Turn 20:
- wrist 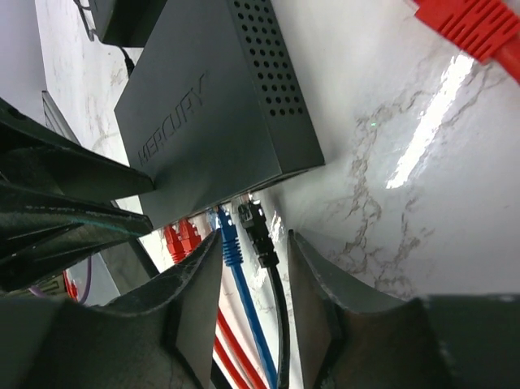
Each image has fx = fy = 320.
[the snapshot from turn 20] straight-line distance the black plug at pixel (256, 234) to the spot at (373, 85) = 82 mm
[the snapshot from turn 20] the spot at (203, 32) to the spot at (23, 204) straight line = 113 mm
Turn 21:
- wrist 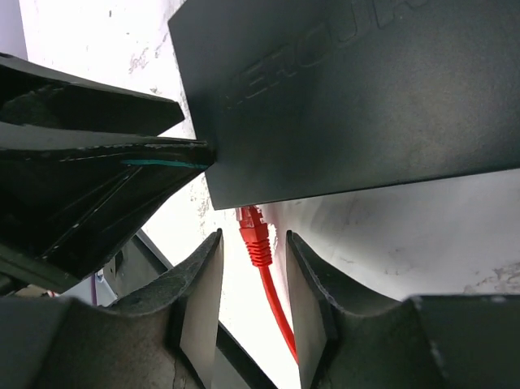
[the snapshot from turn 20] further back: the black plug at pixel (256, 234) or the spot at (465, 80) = The black plug at pixel (256, 234)
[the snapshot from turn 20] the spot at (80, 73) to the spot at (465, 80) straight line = 432 mm
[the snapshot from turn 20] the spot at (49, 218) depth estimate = 155 mm
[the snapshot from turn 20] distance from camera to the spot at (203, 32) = 133 mm
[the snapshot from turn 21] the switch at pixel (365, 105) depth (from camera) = 94 mm
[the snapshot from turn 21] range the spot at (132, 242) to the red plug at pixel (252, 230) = 211 mm
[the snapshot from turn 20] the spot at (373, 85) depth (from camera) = 107 mm
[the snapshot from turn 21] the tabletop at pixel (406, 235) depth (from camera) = 120 mm
